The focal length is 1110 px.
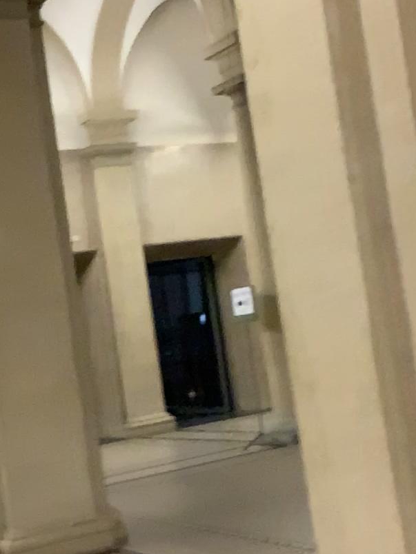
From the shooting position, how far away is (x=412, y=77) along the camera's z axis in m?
3.98

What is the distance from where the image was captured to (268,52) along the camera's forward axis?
14.2 feet

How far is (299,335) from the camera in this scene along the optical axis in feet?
14.2

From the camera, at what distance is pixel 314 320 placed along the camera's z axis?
426 centimetres

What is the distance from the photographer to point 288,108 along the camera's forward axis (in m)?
4.25

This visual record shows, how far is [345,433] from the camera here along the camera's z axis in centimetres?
421

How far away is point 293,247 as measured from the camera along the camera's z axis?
14.1 feet
